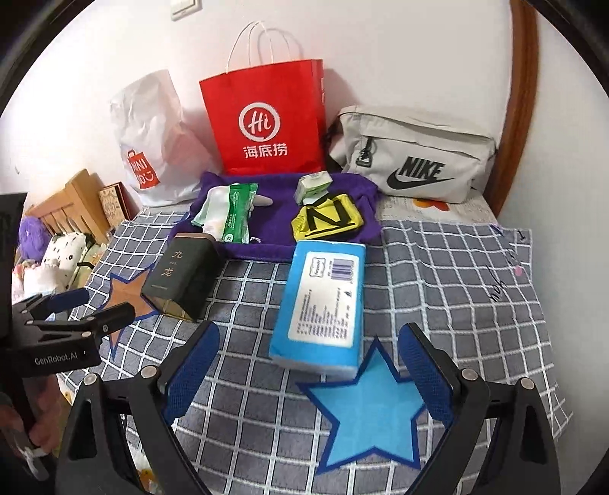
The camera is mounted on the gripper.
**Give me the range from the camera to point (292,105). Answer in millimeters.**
approx. 365 millimeters

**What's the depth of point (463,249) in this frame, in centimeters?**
approx. 35.1 centimeters

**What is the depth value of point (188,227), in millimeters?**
approx. 397 millimeters

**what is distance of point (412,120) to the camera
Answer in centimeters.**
approx. 36.1 centimeters

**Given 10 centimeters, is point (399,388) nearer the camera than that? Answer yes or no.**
no

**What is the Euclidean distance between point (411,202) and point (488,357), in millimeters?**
approx. 336 millimeters

